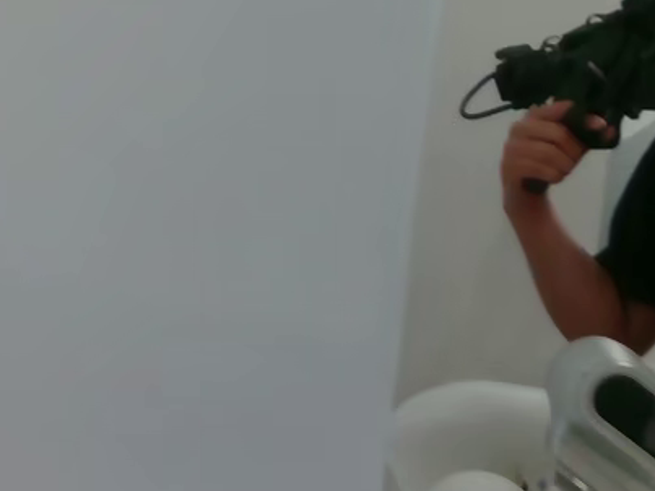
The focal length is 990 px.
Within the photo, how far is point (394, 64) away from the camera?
827 millimetres

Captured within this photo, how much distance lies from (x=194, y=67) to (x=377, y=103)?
0.155 m

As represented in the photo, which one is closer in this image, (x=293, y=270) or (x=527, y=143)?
(x=293, y=270)

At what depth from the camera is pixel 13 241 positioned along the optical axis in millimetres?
799

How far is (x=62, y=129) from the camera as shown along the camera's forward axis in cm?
81.3

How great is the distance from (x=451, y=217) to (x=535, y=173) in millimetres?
769

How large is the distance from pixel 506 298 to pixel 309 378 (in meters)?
1.057

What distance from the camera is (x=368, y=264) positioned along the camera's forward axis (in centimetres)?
80.3

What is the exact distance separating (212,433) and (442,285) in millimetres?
1061

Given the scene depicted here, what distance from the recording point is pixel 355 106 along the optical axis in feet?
2.692

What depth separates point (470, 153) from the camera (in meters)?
1.830

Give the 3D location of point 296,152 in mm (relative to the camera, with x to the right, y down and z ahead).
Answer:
(-25, -77, 814)

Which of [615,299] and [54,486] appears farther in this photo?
[615,299]

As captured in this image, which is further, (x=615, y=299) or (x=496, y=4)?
(x=496, y=4)

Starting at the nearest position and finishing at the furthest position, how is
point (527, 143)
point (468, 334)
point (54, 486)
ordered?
point (54, 486) < point (527, 143) < point (468, 334)

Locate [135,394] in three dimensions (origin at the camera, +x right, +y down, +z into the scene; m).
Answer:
(-0.153, 0.119, 0.782)

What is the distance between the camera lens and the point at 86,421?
30.64 inches

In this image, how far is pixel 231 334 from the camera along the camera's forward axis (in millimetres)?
791

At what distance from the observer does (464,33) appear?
6.121ft

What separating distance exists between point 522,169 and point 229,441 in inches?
17.90

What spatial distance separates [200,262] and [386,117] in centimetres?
19.3

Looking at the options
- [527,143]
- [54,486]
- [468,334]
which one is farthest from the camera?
[468,334]

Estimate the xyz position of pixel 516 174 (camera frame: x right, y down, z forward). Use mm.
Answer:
(197, -74, 1058)
